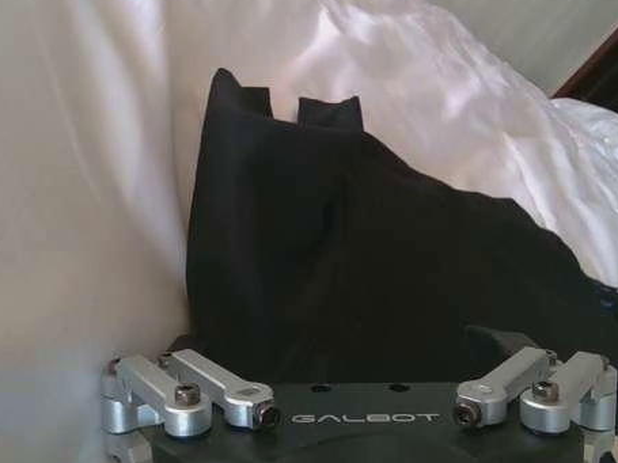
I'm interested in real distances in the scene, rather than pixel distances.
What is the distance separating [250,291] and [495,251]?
0.611ft

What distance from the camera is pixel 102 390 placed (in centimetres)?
12.9

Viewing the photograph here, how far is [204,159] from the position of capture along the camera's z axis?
0.211 meters

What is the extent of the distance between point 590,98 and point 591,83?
0.300 feet

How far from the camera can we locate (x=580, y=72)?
3268 mm

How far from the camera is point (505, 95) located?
2.602 feet

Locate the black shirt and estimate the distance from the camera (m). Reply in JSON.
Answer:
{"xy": [318, 234], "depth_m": 0.223}

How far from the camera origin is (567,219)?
49.8 centimetres

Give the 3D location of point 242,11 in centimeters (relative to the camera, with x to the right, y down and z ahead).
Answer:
(-4.5, -14.9, 35.8)

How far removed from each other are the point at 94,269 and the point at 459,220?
0.743ft

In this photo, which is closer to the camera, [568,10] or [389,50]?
[389,50]

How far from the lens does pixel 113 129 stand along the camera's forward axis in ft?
0.615

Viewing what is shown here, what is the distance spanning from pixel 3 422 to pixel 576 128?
1.465 meters

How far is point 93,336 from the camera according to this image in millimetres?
129

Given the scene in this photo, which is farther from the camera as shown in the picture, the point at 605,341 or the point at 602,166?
the point at 602,166

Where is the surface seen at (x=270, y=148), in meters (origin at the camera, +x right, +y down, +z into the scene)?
(-0.015, -0.034, 0.219)

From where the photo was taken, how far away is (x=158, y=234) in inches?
6.82

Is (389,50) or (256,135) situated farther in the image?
(389,50)
